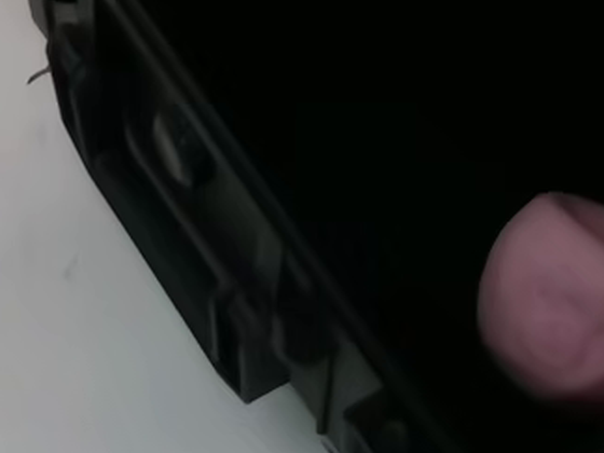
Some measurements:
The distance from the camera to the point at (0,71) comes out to 43.6 cm.
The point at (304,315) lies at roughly 26.2 cm from the camera.
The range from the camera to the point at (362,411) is 24.3 cm.
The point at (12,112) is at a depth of 42.3 cm.
